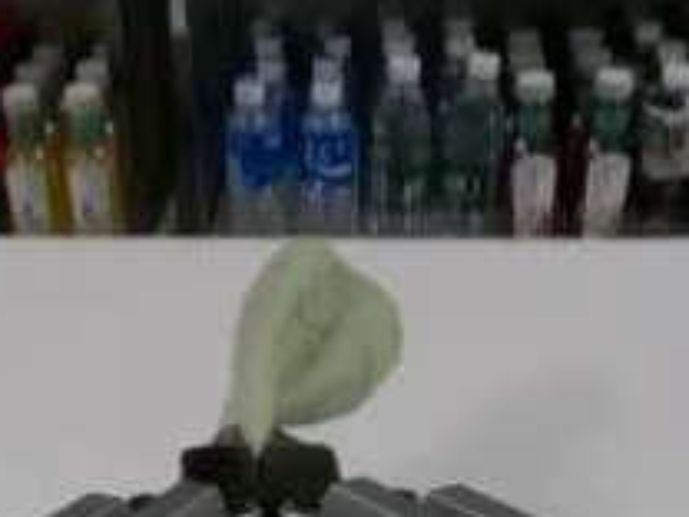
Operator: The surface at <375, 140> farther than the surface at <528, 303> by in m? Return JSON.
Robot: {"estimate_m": 0.78}
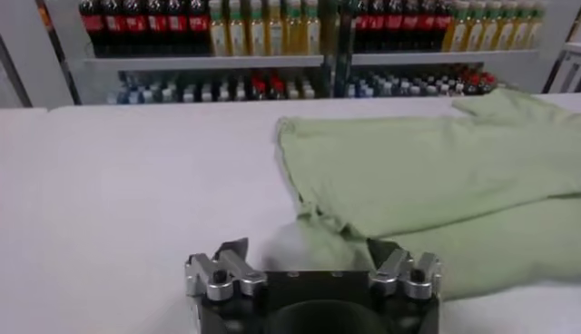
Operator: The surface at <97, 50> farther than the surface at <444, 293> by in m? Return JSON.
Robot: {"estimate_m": 0.85}
